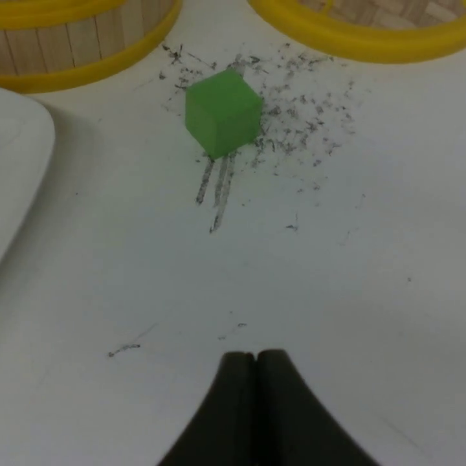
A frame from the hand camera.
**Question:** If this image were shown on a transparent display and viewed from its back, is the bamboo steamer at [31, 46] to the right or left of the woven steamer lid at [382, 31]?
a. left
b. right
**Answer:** b

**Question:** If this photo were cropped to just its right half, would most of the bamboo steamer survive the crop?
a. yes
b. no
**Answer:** b

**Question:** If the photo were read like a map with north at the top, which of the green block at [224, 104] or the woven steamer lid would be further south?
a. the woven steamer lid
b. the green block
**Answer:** b

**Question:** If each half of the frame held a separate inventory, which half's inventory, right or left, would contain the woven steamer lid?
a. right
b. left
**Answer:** a

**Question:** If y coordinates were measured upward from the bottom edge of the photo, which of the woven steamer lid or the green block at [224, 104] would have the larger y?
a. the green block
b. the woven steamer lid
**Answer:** b

